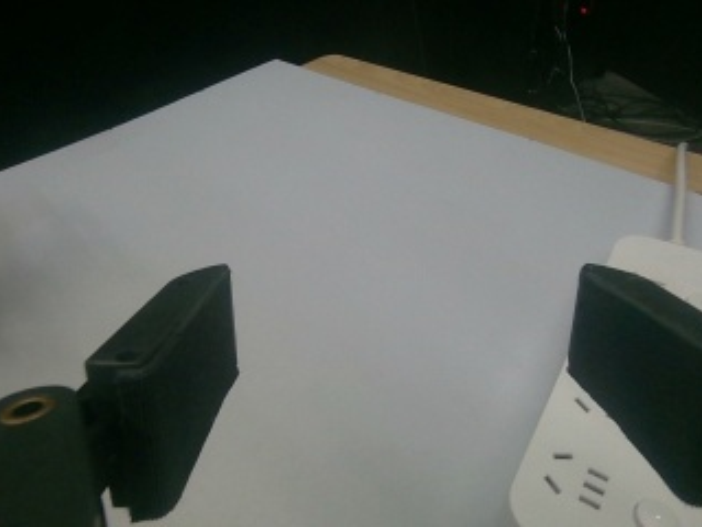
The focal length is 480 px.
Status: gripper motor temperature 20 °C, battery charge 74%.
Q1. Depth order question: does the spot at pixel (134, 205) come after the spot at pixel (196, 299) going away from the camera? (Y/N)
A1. Y

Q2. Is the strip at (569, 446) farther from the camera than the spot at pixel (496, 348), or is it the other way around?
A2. Given the strip at (569, 446) and the spot at pixel (496, 348), the farther one from the lens is the spot at pixel (496, 348).

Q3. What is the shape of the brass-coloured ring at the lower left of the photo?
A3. Round

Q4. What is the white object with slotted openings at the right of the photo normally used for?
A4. It is normally used to supply electricity to several devices from one outlet.

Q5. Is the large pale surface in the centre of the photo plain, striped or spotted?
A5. Plain

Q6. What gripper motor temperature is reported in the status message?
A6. The reported gripper motor temperature is 20 °C.

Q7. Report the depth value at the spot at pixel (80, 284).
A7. In camera coordinates, the spot at pixel (80, 284) has a depth of 35.4cm.

